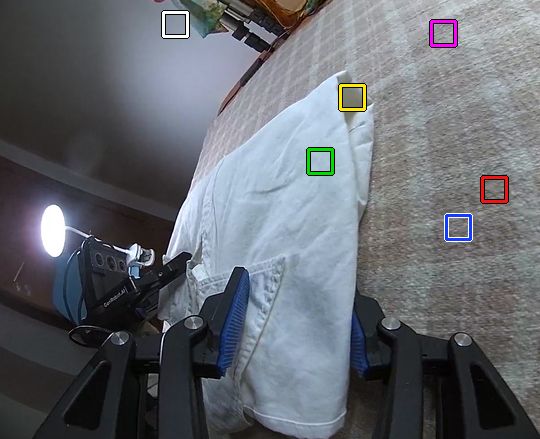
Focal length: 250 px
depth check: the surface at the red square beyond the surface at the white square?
no
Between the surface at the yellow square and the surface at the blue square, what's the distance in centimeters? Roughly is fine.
10
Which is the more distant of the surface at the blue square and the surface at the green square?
surface at the green square
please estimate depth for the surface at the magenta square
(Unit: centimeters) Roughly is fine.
10
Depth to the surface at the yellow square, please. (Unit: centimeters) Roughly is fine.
14
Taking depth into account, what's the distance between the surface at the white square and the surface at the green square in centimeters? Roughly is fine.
49
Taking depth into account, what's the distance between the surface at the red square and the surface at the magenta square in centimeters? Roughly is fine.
12
